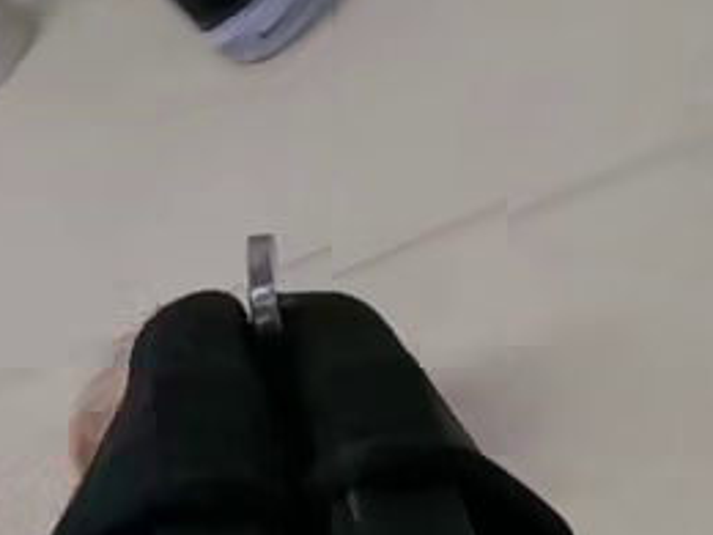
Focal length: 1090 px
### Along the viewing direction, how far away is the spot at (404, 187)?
0.399 meters

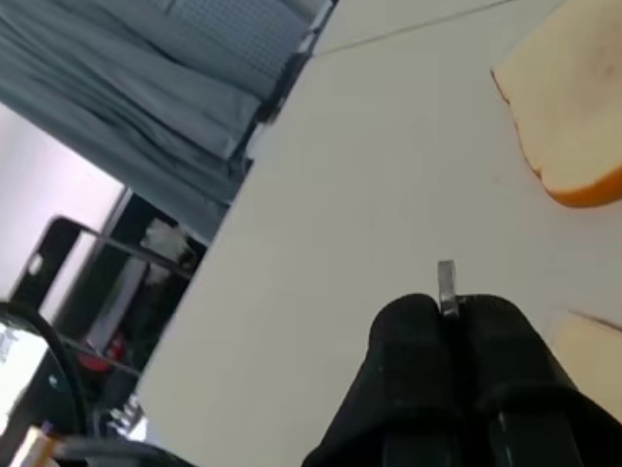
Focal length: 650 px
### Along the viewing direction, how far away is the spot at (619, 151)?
0.249 meters

